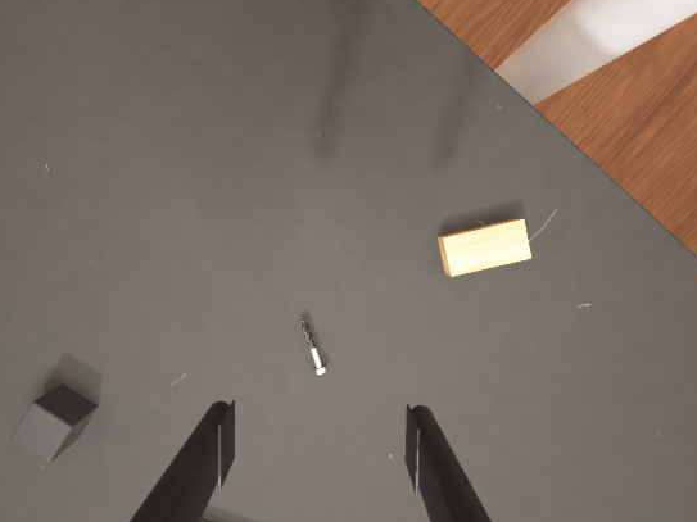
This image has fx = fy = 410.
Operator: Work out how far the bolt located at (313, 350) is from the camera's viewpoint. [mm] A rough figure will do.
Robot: About 265 millimeters from the camera.
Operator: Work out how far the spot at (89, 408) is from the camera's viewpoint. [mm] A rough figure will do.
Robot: About 265 millimeters from the camera.
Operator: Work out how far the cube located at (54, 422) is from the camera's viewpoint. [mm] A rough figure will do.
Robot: About 243 millimeters from the camera.
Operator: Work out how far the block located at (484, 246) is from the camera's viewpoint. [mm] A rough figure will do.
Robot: About 253 millimeters from the camera.
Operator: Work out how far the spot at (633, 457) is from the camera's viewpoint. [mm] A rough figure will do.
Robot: About 286 millimeters from the camera.
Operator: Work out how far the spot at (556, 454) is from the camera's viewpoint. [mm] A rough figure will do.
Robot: About 284 millimeters from the camera.
